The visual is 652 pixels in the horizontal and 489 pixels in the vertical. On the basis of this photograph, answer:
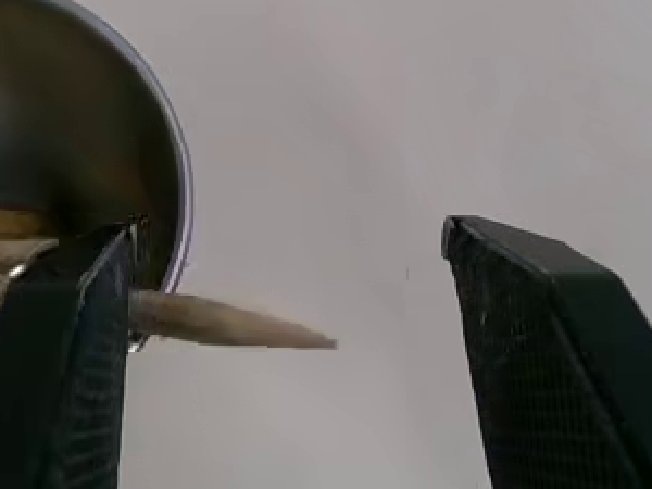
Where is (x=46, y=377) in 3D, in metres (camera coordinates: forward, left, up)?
(0.066, 0.022, -0.010)

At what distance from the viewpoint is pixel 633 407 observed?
6.5cm

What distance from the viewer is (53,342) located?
0.225ft

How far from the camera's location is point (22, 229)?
162 millimetres

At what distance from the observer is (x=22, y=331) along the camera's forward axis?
0.070 m

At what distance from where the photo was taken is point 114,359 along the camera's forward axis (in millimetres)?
95

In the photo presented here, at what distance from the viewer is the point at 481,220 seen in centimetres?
10.6

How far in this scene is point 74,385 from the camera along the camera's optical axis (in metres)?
0.068

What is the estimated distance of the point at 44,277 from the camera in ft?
0.259

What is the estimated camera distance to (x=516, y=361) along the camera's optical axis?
82 millimetres
